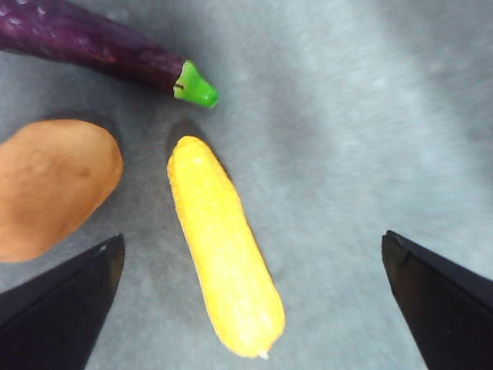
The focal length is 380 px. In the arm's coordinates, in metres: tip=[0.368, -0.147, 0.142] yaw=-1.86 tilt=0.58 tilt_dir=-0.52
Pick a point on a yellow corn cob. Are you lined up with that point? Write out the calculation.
Yellow corn cob: pixel (243, 304)
Going straight down, the gripper lands at: (231, 246)
Offset right in the picture ~ 0.006 m
Offset up in the picture ~ -0.032 m
Picture right, in the arm's axes = (cos(yaw), sin(yaw)) = (cos(-1.86), sin(-1.86)) = (-0.285, -0.958)
Picture up, in the arm's axes = (-sin(yaw), cos(yaw)) = (0.958, -0.285)
Move = offset right * picture right + offset up * picture up = 0.006 * (-0.285, -0.958) + (-0.032) * (0.958, -0.285) = (-0.032, 0.003) m
New position = tip + move = (0.368, -0.147) + (-0.032, 0.003) = (0.336, -0.144) m
Length of the move = sqrt((-0.032)**2 + 0.003**2) = 0.032 m
Lined up (within 0.02 m)? 0.032 >= 0.02, so no
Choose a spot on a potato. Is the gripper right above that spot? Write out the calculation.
Potato: pixel (44, 179)
Going straight down, the gripper lands at: (231, 246)
Offset right in the picture ~ -0.097 m
Offset up in the picture ~ 0.034 m
Picture right, in the arm's axes = (cos(yaw), sin(yaw)) = (cos(-1.86), sin(-1.86)) = (-0.285, -0.958)
Picture up, in the arm's axes = (-sin(yaw), cos(yaw)) = (0.958, -0.285)
Move = offset right * picture right + offset up * picture up = -0.097 * (-0.285, -0.958) + 0.034 * (0.958, -0.285) = (0.060, 0.083) m
New position = tip + move = (0.368, -0.147) + (0.060, 0.083) = (0.428, -0.064) m
Length of the move = sqrt(0.060**2 + 0.083**2) = 0.102 m
Lined up (within 0.02 m)? 0.102 >= 0.02, so no
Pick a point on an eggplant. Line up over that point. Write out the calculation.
Eggplant: pixel (24, 21)
Going straight down, the gripper lands at: (231, 246)
Offset right in the picture ~ -0.123 m
Offset up in the picture ~ 0.129 m
Picture right, in the arm's axes = (cos(yaw), sin(yaw)) = (cos(-1.86), sin(-1.86)) = (-0.285, -0.958)
Picture up, in the arm's axes = (-sin(yaw), cos(yaw)) = (0.958, -0.285)
Move = offset right * picture right + offset up * picture up = -0.123 * (-0.285, -0.958) + 0.129 * (0.958, -0.285) = (0.159, 0.081) m
New position = tip + move = (0.368, -0.147) + (0.159, 0.081) = (0.527, -0.066) m
Length of the move = sqrt(0.159**2 + 0.081**2) = 0.178 m
Lined up before moving (within 0.02 m)? 0.178 >= 0.02, so no
